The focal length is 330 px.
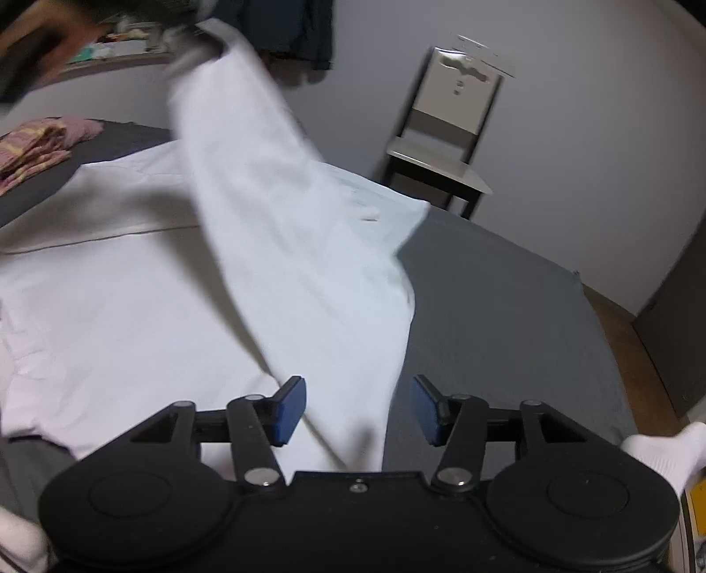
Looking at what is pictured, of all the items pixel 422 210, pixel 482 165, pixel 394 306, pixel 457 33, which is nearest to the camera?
pixel 394 306

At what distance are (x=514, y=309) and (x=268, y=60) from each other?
4.978 feet

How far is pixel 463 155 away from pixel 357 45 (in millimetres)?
776

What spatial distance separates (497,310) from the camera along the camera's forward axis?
1.209ft

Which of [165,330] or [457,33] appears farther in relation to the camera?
[457,33]

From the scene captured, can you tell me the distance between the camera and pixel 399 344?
27.4 cm

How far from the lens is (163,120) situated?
1.112 m

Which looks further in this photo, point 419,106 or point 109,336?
point 419,106

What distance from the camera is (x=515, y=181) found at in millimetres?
1531

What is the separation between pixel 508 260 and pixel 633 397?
1475 mm

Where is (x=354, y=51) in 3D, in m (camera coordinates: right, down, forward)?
(-0.023, -1.249, 1.252)

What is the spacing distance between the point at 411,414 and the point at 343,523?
191 millimetres

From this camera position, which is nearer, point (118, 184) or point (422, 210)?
point (118, 184)

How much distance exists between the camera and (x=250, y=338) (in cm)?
23.1

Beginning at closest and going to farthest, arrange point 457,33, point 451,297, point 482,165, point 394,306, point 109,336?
point 109,336
point 394,306
point 451,297
point 457,33
point 482,165

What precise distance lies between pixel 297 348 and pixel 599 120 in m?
1.934

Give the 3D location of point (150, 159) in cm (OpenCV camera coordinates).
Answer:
(-32.7, -23.1, 40.1)

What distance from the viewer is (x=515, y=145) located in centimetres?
141.3

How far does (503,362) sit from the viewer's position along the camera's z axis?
11.86 inches

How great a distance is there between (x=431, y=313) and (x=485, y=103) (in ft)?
4.750

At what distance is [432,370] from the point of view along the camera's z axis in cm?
26.4

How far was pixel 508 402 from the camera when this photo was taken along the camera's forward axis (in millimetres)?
263

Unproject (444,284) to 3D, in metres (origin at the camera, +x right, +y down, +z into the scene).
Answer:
(0.098, -0.025, 0.371)
